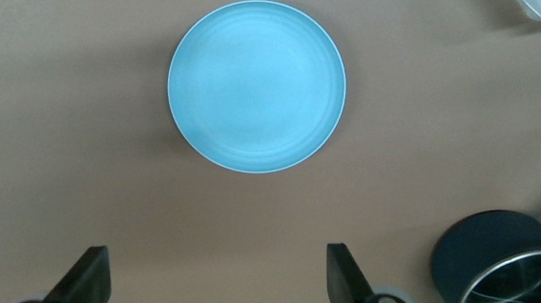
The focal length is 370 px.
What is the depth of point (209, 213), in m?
0.490
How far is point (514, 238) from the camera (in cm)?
41.7
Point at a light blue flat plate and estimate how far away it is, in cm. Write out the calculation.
Pixel: (257, 86)
Opposite edges: (167, 86), (346, 86)
Apparent span = 346 - 167 = 179 px
Actual span ~ 20.6 cm
Distance = focal length * actual span / apparent span = 370 * 20.6 / 179 = 42.6 cm
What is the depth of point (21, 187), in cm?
49.0
